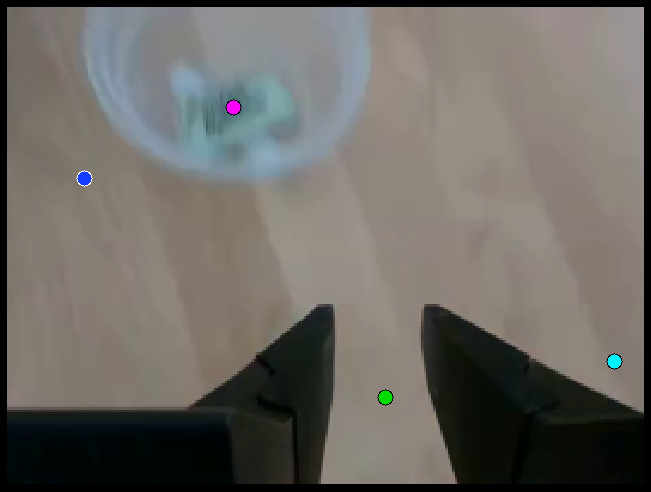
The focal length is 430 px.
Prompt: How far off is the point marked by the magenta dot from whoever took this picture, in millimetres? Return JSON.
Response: {"answer_mm": 211}

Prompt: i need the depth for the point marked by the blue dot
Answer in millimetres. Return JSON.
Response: {"answer_mm": 201}

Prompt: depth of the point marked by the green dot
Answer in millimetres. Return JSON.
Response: {"answer_mm": 199}

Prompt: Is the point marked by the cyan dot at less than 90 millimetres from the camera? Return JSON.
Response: {"answer": false}

